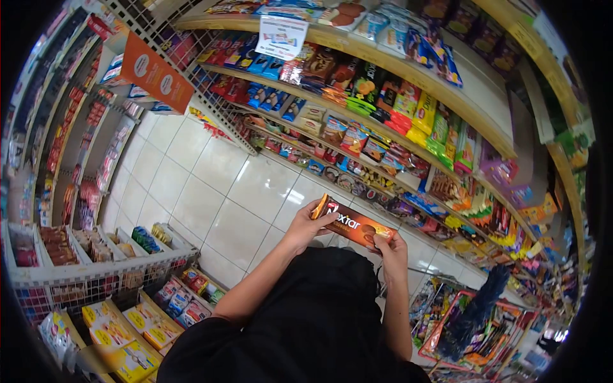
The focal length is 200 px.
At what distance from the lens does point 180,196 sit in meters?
1.35

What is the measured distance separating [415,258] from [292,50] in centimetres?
141.9

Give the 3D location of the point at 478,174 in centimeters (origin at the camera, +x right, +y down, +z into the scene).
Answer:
(42.8, -4.2, 32.7)

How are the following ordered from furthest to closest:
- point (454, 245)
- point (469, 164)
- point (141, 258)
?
point (454, 245)
point (141, 258)
point (469, 164)

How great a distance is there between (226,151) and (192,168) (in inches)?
12.07

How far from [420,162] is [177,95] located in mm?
845

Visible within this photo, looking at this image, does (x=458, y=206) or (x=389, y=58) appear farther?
(x=458, y=206)

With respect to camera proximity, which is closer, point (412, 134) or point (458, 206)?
point (412, 134)

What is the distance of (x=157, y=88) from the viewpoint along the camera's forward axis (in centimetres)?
35.3

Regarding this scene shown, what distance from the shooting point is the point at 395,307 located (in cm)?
32.0

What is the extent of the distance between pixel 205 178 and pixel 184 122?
0.59m

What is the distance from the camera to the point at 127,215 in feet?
4.40

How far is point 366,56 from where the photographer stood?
264mm

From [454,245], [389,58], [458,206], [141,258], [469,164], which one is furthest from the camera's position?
[454,245]

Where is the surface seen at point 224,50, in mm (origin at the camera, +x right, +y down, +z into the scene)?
(-251, -467, 493)

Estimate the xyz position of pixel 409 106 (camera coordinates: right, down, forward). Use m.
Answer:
(0.249, -0.194, 0.369)

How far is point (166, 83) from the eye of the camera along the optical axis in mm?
382

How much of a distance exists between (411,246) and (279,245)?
46.60 inches

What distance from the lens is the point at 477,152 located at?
0.34 metres

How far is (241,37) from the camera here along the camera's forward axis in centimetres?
50.8

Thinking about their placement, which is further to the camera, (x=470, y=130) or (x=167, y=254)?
(x=167, y=254)

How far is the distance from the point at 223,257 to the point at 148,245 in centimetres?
55.3

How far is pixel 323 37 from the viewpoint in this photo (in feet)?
0.86
